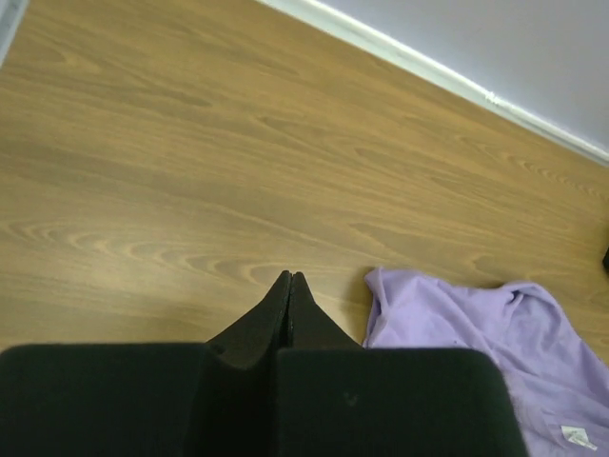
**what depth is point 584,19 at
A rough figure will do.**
About 429mm.

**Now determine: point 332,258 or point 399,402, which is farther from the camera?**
Point 332,258.

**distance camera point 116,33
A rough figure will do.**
About 367mm.

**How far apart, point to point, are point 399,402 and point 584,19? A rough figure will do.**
About 572mm.

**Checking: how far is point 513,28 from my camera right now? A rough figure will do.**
About 455mm.

